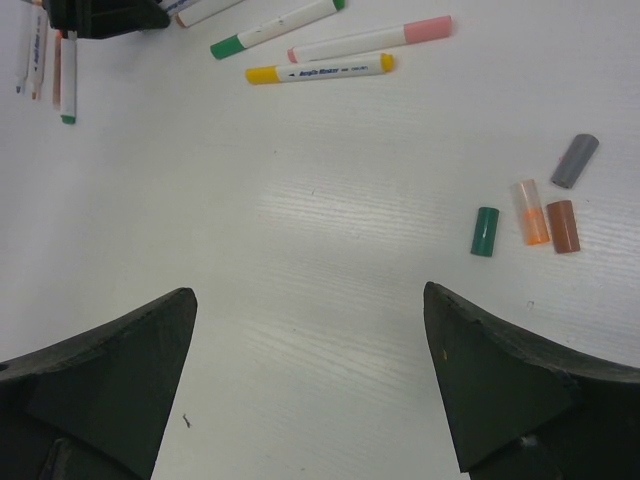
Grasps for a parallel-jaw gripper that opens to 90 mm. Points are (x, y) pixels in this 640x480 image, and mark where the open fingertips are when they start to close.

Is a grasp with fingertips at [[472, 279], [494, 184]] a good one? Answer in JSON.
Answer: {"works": true}

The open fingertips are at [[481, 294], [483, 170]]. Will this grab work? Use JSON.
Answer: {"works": true}

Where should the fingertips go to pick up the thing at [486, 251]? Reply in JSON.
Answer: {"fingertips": [[480, 279], [489, 185]]}

